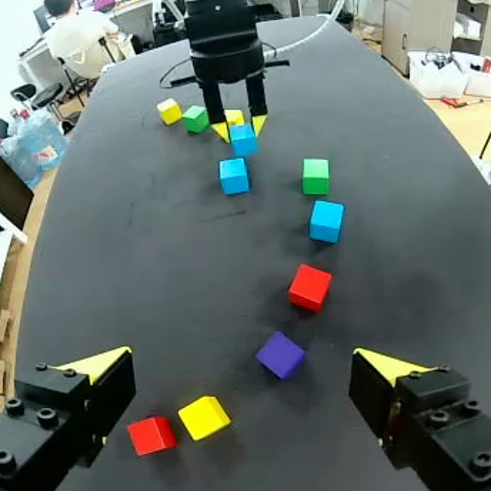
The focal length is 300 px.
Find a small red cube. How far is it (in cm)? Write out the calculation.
Position in the image: (310, 280)
Edge pixels: (303, 306), (317, 268)
Apparent size = √((317 - 303)² + (306 - 268)²) = 40 px
Physical size ≈ 3.6 cm
Depth = focal length × physical size / apparent size = 300 × 3.6 / 40 = 27.0 cm
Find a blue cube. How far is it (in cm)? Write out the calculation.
Position in the image: (327, 216)
Edge pixels: (322, 241), (330, 202)
Apparent size = √((330 - 322)² + (241 - 202)²) = 40 px
Physical size ≈ 4.2 cm
Depth = focal length × physical size / apparent size = 300 × 4.2 / 40 = 31.5 cm
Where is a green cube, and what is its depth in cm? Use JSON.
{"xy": [314, 166], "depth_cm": 33.3}
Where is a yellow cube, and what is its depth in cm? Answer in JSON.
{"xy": [203, 416], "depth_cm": 21.9}
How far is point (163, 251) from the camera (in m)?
0.346
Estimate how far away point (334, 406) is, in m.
0.229
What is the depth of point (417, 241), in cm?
29.2
